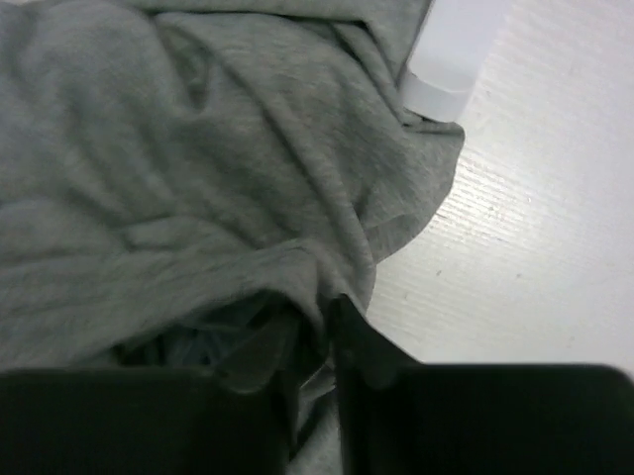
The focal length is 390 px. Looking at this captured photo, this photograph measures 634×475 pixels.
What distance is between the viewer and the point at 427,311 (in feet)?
0.64

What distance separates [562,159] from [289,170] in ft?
0.42

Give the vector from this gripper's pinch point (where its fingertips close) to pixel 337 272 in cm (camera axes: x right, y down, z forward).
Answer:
(0.8, -1.0, 0.7)

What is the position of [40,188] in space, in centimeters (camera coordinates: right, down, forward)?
(-10.4, -1.9, 14.3)

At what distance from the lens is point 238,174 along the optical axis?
148mm

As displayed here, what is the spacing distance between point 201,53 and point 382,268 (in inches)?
4.81

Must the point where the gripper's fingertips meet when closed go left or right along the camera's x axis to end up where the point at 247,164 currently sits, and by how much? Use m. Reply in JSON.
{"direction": "left", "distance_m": 0.026}

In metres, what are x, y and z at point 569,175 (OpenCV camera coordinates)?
(0.116, -0.030, 0.181)

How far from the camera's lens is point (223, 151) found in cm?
14.2

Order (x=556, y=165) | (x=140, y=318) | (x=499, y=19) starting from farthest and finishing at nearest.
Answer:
(x=556, y=165) > (x=499, y=19) > (x=140, y=318)

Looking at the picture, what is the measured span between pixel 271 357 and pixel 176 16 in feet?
0.43

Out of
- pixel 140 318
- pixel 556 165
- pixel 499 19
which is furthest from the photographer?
pixel 556 165

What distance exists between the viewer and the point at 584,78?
173 mm

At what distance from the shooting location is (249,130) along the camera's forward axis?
140 mm

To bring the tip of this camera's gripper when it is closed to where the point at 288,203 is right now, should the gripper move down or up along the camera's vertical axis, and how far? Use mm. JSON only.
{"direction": "up", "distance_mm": 38}

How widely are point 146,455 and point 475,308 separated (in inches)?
7.21

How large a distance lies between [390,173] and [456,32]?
0.06 m

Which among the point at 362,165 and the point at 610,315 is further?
the point at 610,315

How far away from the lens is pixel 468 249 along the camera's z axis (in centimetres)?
18.9

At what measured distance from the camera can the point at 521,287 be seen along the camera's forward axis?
19.1cm

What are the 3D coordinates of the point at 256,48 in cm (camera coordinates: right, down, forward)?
(-2.4, -6.9, 14.0)

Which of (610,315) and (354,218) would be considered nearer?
(354,218)

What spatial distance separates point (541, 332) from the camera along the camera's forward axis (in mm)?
195

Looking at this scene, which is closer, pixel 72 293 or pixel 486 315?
pixel 72 293

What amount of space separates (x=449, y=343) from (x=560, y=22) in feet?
0.51

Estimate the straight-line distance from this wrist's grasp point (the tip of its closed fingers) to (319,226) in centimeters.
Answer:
3.3

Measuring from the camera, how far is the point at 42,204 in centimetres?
14.0
